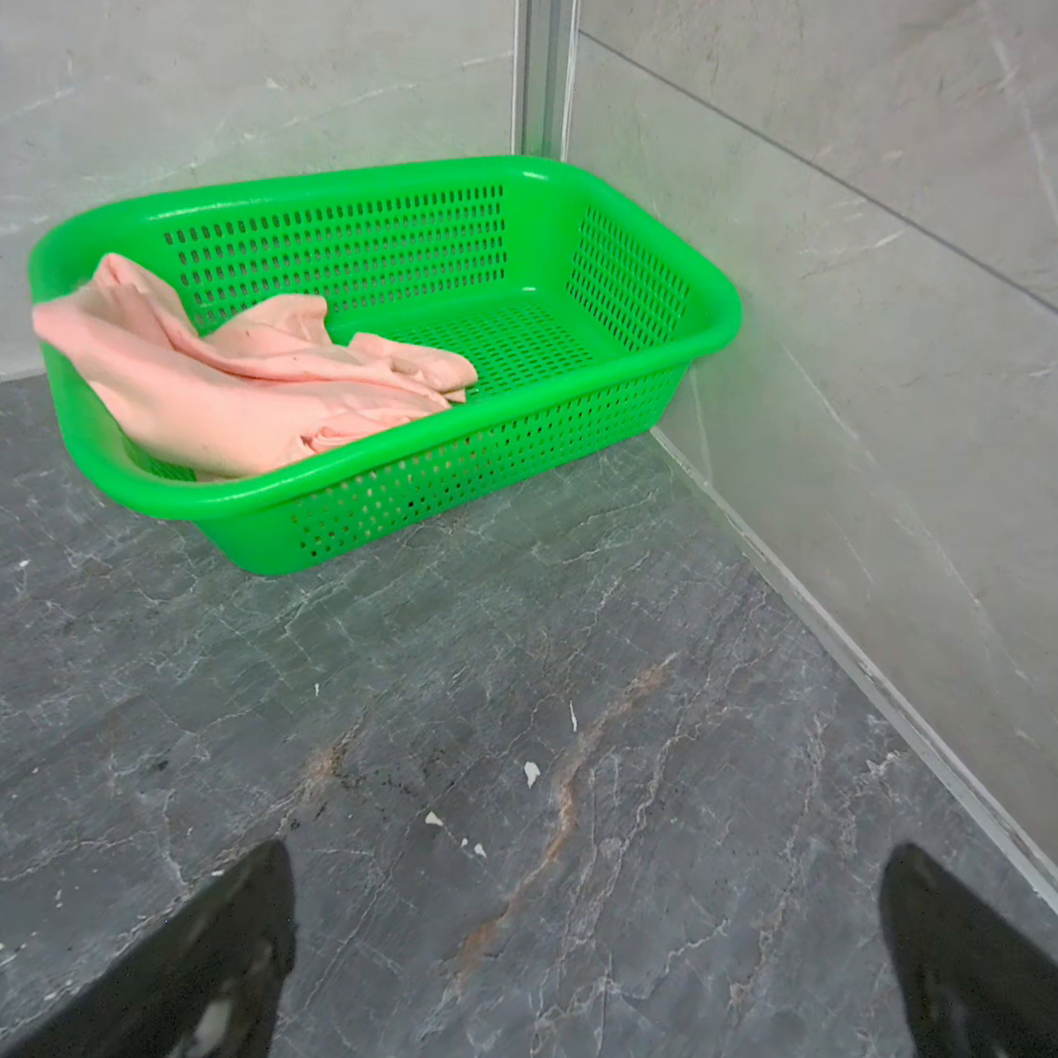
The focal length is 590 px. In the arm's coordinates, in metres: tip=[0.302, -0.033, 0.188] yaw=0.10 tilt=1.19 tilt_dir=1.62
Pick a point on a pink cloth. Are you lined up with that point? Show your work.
Pink cloth: pixel (237, 402)
Going straight down, the gripper lands at: (528, 997)
Gap right in the image ≈ -0.151 m
Gap up in the image ≈ 0.198 m
Image right, in the arm's axes = (cos(yaw), sin(yaw)) = (cos(0.10), sin(0.10)) = (0.995, 0.100)
Image up, in the arm's axes = (-sin(yaw), cos(yaw)) = (-0.100, 0.995)
Move = gap right × image right + gap up × image up = -0.151 × (0.995, 0.100) + 0.198 × (-0.100, 0.995) = (-0.170, 0.182) m
New position = tip + move = (0.302, -0.033) + (-0.170, 0.182) = (0.132, 0.149) m
Distance to move = √((-0.170)² + 0.182²) = 0.249 m
Lined up (within 0.02 m)? 0.249 ≥ 0.02, so no
